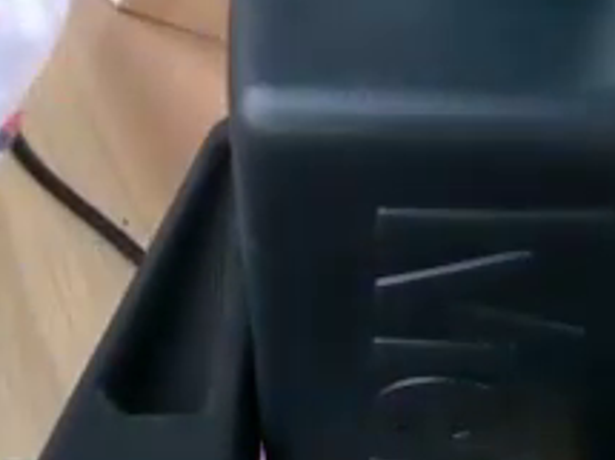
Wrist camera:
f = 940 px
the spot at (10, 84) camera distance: 8.7 in.
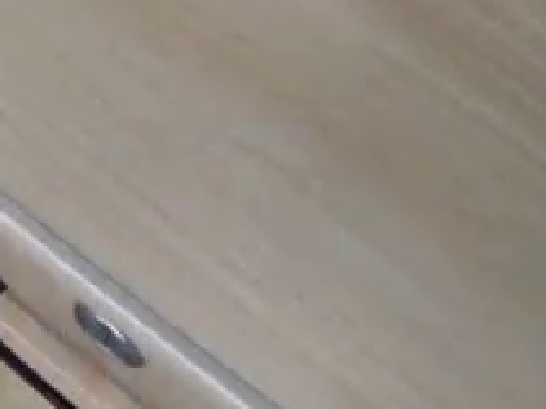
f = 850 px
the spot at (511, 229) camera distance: 8.8 in.
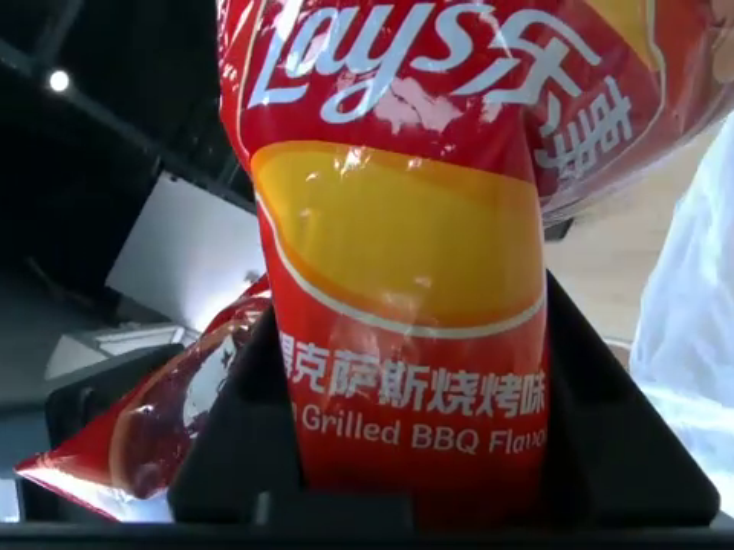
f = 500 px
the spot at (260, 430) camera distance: 2.9 in.
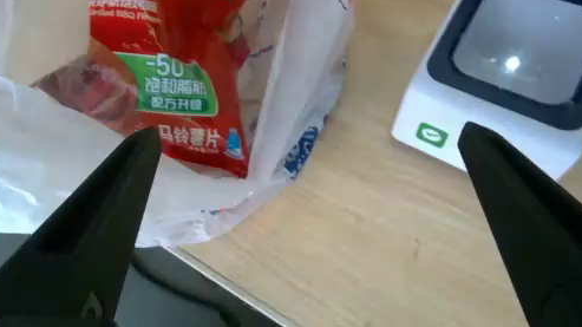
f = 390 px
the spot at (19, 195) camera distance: 5.8 in.
